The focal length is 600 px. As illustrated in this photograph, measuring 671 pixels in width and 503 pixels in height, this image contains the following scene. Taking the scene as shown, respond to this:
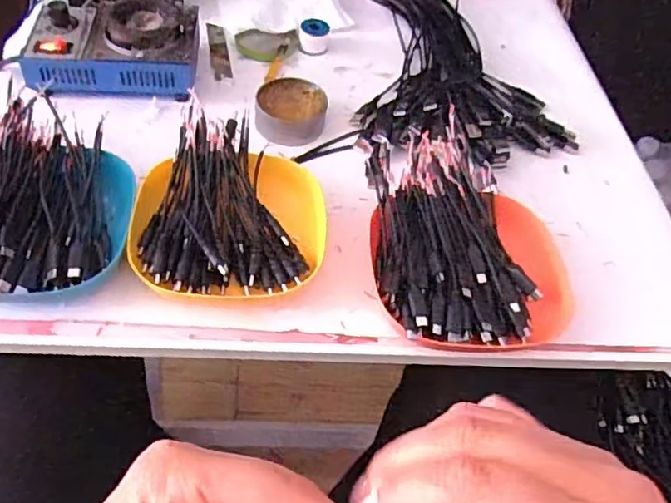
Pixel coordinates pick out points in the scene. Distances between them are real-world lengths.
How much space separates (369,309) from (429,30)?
1.169ft

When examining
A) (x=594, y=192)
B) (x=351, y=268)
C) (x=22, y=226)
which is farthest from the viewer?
(x=594, y=192)

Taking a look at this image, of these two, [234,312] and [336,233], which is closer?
[234,312]

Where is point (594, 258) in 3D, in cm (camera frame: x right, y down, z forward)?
(20.5, 0.6, 49.4)

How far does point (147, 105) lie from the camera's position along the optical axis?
53.2 centimetres

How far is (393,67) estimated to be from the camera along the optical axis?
2.006ft

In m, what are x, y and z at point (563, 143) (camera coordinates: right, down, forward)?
(0.205, -0.098, 0.559)

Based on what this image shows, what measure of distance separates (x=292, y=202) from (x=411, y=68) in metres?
0.233

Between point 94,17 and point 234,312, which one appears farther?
point 94,17

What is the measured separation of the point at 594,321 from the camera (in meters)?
0.453

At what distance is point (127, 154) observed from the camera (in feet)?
1.692

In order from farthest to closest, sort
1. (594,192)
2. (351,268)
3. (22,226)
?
(594,192)
(351,268)
(22,226)

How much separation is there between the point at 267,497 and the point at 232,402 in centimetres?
75.0

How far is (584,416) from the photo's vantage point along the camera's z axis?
646 millimetres

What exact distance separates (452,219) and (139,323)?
236 mm

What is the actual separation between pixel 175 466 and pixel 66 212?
29.2cm

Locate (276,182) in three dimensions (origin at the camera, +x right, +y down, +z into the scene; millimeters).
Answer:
(-46, -54, 468)

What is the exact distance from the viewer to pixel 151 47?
0.529m

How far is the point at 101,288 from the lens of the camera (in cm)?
40.0

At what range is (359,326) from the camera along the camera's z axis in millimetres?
424

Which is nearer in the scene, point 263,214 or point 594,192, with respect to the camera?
point 263,214

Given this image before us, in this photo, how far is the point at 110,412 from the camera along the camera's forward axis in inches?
17.91

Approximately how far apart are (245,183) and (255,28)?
23.5 centimetres
